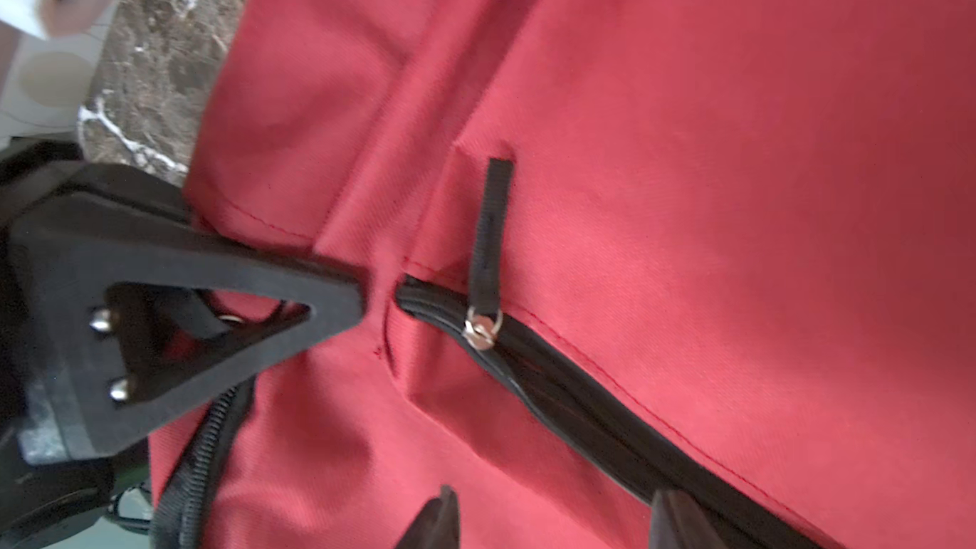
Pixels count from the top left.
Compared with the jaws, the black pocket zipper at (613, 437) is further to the right in the image.
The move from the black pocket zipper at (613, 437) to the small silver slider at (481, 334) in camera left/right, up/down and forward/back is 4 cm left, 3 cm up and 0 cm back.
